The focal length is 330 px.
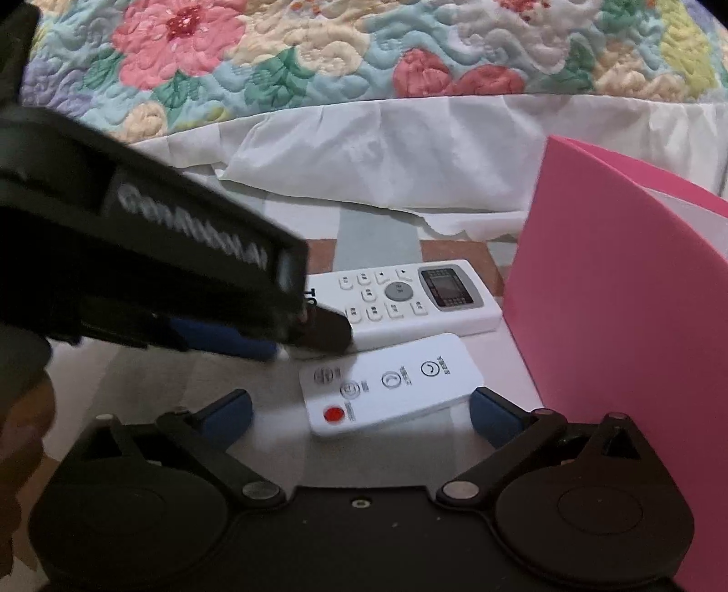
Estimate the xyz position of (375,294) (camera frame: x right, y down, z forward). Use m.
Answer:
(0.009, -0.013, 0.191)

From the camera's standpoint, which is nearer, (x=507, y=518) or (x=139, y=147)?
(x=507, y=518)

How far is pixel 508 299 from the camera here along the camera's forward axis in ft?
0.622

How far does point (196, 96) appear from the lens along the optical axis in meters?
0.238

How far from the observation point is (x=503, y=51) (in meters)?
0.180

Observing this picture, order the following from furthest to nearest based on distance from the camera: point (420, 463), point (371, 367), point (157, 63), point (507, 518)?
point (157, 63)
point (371, 367)
point (420, 463)
point (507, 518)

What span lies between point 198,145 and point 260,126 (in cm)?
6.5

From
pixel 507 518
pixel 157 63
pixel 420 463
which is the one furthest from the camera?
pixel 157 63

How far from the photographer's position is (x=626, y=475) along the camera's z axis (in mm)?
50

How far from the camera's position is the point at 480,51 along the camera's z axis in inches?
7.28

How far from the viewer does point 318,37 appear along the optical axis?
0.209 m

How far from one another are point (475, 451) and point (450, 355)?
5.3 cm

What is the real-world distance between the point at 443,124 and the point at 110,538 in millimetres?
293

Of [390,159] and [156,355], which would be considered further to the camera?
[390,159]

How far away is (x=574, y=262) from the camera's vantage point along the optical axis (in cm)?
12.2

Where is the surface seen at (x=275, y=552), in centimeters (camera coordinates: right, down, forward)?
(-1.3, 3.7, 4.3)

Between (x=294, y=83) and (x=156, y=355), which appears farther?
(x=294, y=83)

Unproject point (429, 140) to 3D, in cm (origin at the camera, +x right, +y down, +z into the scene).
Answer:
(5.6, -14.0, 23.9)

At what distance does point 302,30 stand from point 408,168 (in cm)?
15.8

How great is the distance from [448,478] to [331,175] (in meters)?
0.241

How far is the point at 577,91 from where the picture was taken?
19.2 centimetres

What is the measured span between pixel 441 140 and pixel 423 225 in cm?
7.4

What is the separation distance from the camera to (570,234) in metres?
0.122
